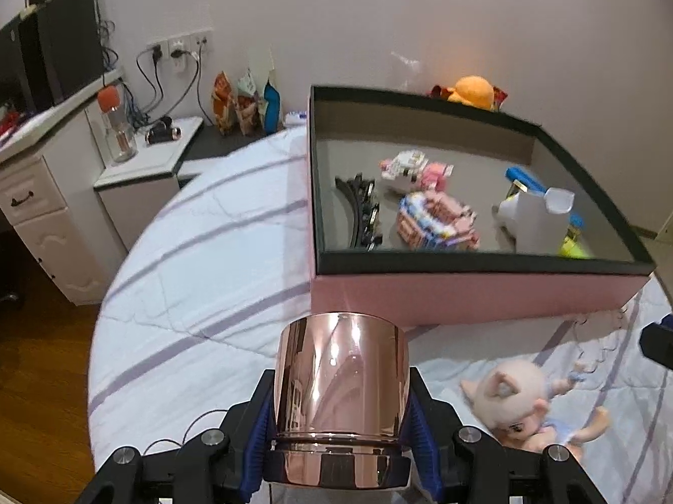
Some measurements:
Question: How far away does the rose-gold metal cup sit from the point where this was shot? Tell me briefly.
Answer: Roughly 88 mm.

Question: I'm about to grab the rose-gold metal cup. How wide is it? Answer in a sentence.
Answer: That'd be about 41 mm.

